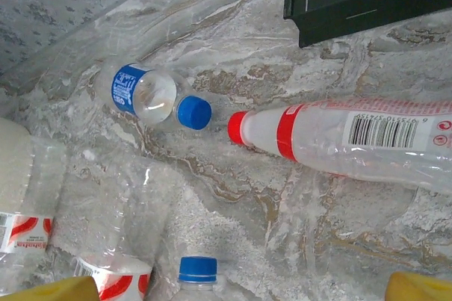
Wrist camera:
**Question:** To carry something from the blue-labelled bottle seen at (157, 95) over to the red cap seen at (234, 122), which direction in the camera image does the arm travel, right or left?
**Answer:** right

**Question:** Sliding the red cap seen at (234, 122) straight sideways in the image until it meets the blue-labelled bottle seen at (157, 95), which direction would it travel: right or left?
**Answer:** left

